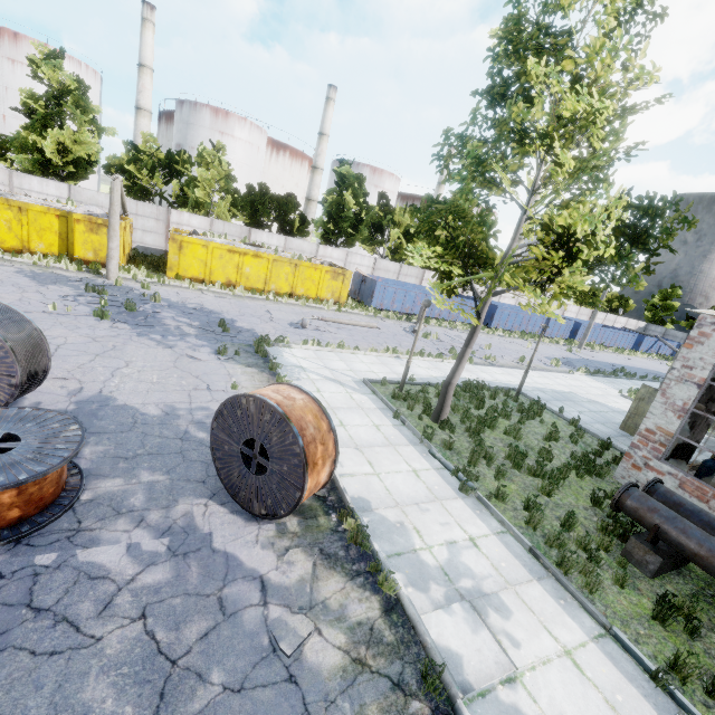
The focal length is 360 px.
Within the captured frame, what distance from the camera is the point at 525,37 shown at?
850 cm

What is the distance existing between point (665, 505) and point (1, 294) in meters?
20.3

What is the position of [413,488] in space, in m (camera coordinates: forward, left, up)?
(7.70, -1.21, -2.83)

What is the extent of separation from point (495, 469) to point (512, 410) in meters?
4.48

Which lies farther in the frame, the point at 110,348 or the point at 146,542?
the point at 110,348

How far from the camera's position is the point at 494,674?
4.45 meters

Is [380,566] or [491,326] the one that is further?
[491,326]

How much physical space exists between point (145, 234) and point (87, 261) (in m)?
7.61

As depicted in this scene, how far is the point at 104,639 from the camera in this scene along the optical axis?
3.86 m

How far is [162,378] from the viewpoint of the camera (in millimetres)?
9641

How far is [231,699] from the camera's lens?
3.64 metres

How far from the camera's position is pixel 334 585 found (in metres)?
5.11

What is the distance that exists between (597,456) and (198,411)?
444 inches

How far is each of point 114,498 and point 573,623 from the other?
7.35 meters

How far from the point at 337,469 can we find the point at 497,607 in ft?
11.8

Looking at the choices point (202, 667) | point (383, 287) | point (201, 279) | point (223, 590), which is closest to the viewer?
point (202, 667)

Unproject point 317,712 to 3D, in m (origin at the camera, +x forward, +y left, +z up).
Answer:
(3.71, 0.41, -3.69)

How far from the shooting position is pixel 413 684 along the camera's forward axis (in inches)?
164

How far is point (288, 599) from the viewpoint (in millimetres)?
4754

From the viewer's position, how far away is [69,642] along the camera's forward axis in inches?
148

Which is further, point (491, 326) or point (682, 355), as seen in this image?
point (491, 326)

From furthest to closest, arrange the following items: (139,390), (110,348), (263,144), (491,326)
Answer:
(263,144) > (491,326) > (110,348) > (139,390)

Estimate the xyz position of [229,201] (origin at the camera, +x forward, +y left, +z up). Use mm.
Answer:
(28688, 10265, 12506)
